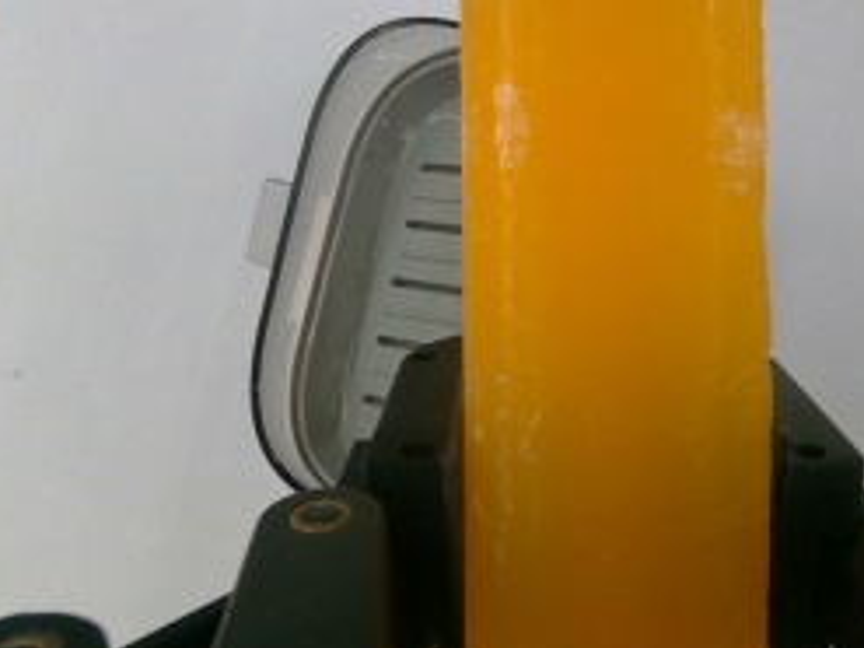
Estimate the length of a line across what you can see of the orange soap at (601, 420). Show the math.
Real size ≈ 3.2 cm
Edge pixels: (465, 421), (769, 419)
Size in the image = √((769 - 465)² + (421 - 419)²) = 304 px
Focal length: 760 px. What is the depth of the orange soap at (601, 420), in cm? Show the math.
Depth = focal length · real size / size in the image = 760 · 3.2 / 304 = 8.0 cm
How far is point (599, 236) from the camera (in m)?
0.077
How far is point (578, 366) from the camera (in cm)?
7.7
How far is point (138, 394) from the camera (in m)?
0.239
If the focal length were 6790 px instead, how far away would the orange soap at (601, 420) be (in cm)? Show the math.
Depth = focal length · real size / size in the image = 6790 · 3.2 / 304 = 71.5 cm
